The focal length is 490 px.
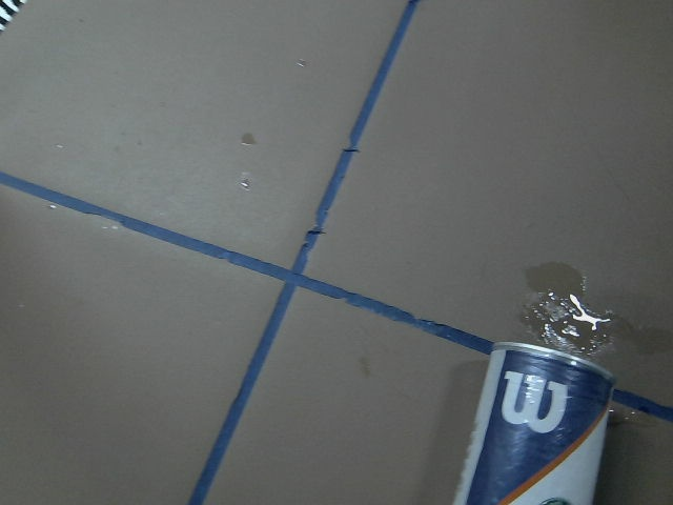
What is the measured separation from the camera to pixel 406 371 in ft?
1.195

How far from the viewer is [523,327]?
0.369 m

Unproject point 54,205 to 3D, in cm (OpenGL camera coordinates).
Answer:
(-25.2, 4.4, -43.5)

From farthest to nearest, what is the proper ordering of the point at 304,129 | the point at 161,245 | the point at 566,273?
the point at 304,129 → the point at 161,245 → the point at 566,273

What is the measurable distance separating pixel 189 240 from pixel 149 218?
4.3cm

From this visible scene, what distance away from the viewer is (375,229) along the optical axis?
1.329ft

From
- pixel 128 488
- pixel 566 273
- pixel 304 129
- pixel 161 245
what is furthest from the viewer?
pixel 304 129

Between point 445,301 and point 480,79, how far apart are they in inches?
8.41

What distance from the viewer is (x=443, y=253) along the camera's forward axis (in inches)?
15.50

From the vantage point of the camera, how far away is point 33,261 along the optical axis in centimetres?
41.7

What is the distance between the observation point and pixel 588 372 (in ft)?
0.946

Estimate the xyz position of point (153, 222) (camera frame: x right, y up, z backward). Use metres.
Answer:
(-0.159, 0.028, -0.422)

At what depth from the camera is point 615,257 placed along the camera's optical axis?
1.255 feet

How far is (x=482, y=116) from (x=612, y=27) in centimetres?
16.0

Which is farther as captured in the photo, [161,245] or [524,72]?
[524,72]

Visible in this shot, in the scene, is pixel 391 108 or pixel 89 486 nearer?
pixel 89 486

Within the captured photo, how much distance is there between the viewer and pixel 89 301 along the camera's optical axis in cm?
40.1

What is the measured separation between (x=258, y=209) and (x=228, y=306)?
0.087 meters

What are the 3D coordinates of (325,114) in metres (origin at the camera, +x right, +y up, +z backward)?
(-0.011, 0.129, -0.447)

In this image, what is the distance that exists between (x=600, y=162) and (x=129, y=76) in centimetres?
44.1

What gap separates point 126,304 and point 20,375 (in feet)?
0.317

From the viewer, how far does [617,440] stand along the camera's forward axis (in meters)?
0.337

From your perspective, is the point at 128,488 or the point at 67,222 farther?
the point at 67,222
